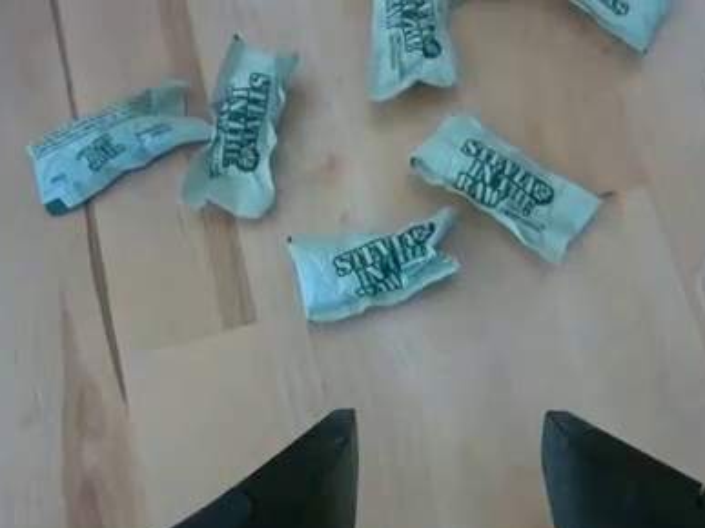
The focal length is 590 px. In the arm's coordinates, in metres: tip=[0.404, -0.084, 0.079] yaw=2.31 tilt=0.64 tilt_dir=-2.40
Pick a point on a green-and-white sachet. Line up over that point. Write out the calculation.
Green-and-white sachet: at (230, 173)
Where the gripper would land: (435, 463)
Gap right in the picture ≈ -0.063 m
Gap up in the picture ≈ 0.088 m
Picture right, in the arm's axes = (cos(yaw), sin(yaw)) = (cos(2.31), sin(2.31)) = (-0.674, 0.739)
Picture up, in the arm's axes = (-sin(yaw), cos(yaw)) = (-0.739, -0.674)
Move = gap right * picture right + gap up * picture up = -0.063 * (-0.674, 0.739) + 0.088 * (-0.739, -0.674) = (-0.023, -0.106) m
Target = tip + move = (0.404, -0.084) + (-0.023, -0.106) = (0.381, -0.190) m
Length of the move = sqrt((-0.023)^2 + (-0.106)^2) = 0.108 m
Lined up to begin with (within 0.02 m)? 0.108 >= 0.02, so no
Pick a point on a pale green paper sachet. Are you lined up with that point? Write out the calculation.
Pale green paper sachet: at (469, 162)
Where the gripper would land: (435, 463)
Gap right in the picture ≈ 0.011 m
Gap up in the picture ≈ 0.090 m
Picture right, in the arm's axes = (cos(yaw), sin(yaw)) = (cos(2.31), sin(2.31)) = (-0.674, 0.739)
Picture up, in the arm's axes = (-sin(yaw), cos(yaw)) = (-0.739, -0.674)
Move = gap right * picture right + gap up * picture up = 0.011 * (-0.674, 0.739) + 0.090 * (-0.739, -0.674) = (-0.074, -0.053) m
Target = tip + move = (0.404, -0.084) + (-0.074, -0.053) = (0.330, -0.137) m
Length of the move = sqrt((-0.074)^2 + (-0.053)^2) = 0.091 m
Lined up (within 0.02 m)? 0.091 >= 0.02, so no
